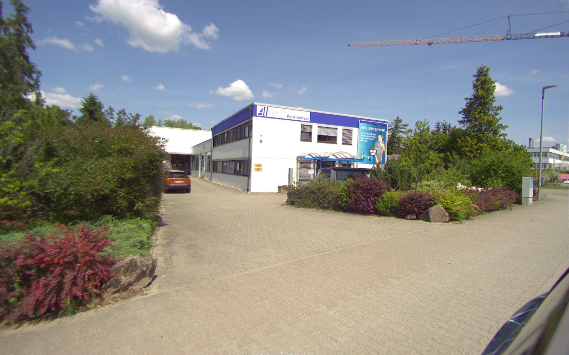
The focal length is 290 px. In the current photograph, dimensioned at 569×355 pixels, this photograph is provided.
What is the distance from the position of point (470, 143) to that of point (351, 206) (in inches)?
566

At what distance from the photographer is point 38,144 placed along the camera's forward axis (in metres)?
4.75

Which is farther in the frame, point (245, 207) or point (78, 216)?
point (245, 207)

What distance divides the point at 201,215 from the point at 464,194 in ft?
28.6

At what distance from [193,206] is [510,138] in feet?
68.4

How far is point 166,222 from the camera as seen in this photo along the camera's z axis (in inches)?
327

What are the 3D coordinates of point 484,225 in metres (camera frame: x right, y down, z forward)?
(5.72, 1.40, 8.27)

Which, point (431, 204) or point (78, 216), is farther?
point (431, 204)

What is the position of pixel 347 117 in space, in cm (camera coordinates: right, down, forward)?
(565, -464, 2497)

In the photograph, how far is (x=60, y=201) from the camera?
17.0 feet

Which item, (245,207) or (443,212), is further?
(245,207)

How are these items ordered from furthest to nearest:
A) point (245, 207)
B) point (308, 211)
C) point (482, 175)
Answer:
point (482, 175), point (245, 207), point (308, 211)

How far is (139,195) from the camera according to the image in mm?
6628

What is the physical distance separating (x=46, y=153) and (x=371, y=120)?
24249 mm

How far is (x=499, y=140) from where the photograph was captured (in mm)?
19208

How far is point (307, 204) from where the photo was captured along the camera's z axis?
12744 millimetres

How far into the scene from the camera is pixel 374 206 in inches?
418

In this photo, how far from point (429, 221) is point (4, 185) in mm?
10029

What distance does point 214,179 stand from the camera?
3386 centimetres

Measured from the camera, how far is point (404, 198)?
9871 mm

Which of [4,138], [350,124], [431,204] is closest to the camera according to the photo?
[4,138]

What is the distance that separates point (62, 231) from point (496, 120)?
2374 centimetres

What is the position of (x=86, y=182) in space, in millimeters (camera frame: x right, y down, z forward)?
(-3599, 148, 5468)
